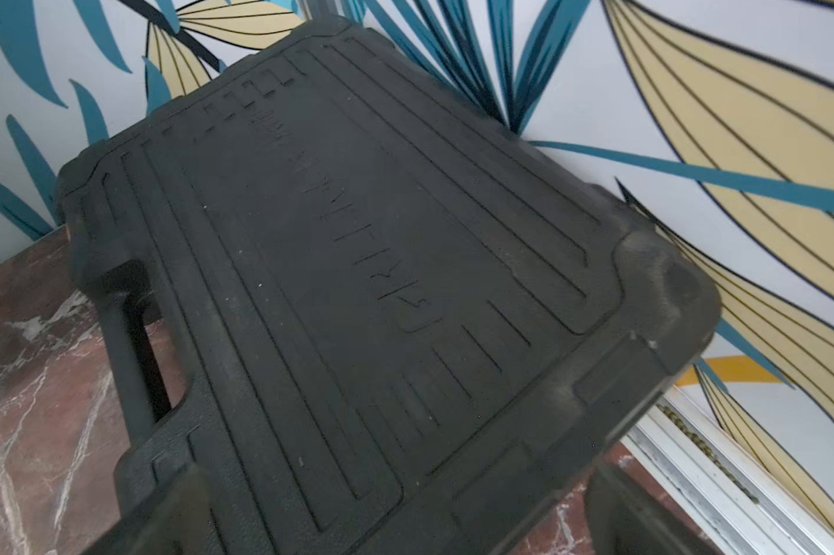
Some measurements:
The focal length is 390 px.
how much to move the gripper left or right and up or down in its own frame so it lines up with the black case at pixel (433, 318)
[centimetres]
1.7 centimeters right, then 2.1 centimeters down
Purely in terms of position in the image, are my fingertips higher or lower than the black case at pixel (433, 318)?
lower
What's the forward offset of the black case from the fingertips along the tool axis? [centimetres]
9.5 centimeters
